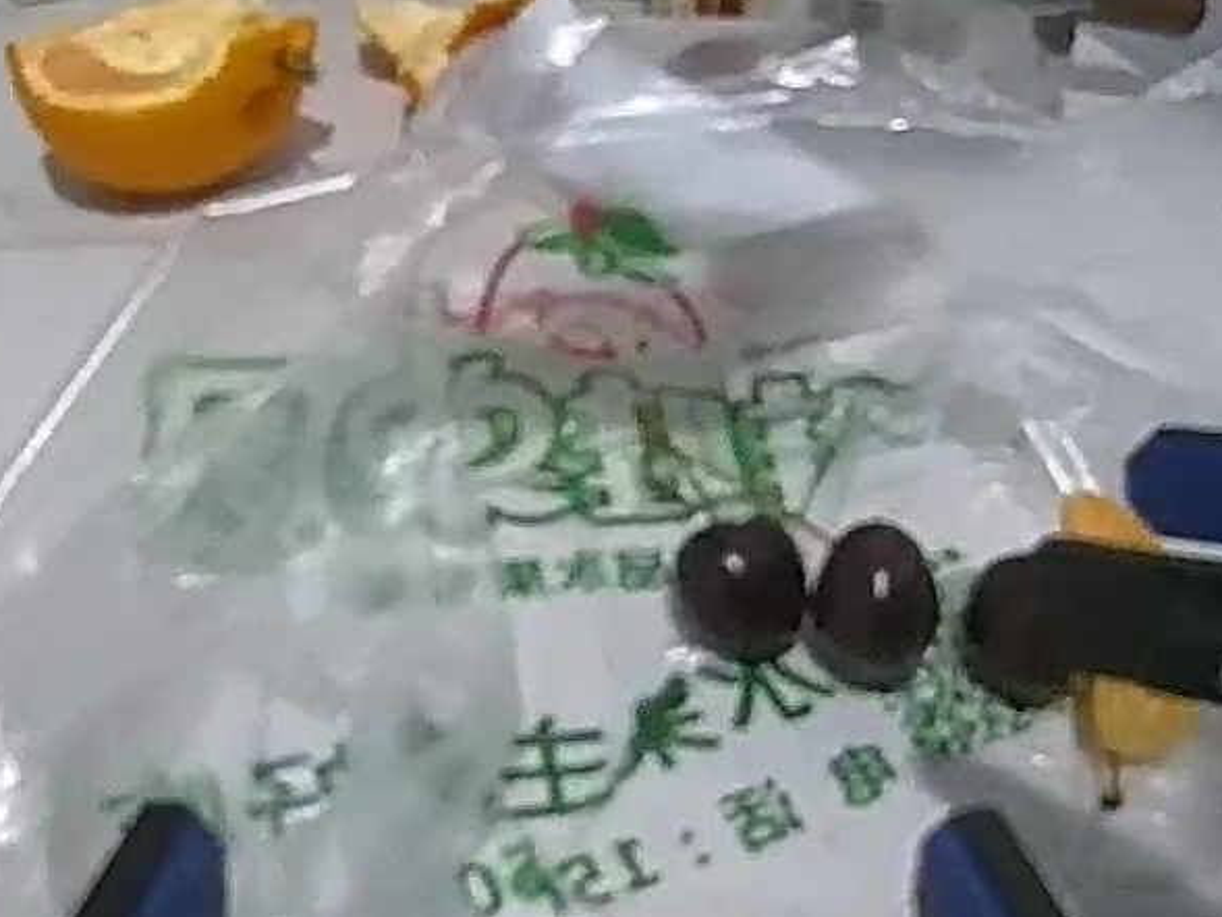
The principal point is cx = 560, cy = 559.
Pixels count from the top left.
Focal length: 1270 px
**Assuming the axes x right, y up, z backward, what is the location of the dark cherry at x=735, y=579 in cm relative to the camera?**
[3.2, -1.3, -23.3]

